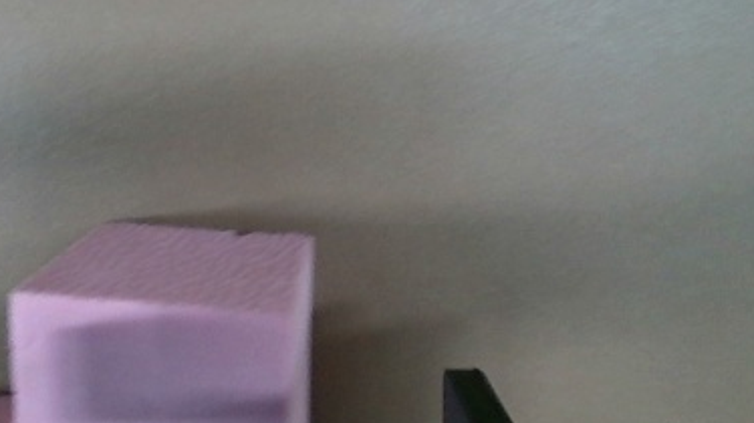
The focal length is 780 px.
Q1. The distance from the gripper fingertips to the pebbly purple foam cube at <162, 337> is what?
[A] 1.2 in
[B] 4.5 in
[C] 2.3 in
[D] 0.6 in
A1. D

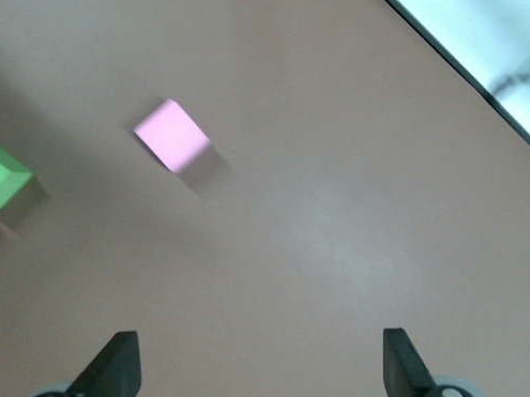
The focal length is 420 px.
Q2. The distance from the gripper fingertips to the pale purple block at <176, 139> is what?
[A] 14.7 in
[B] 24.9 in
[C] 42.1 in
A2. A

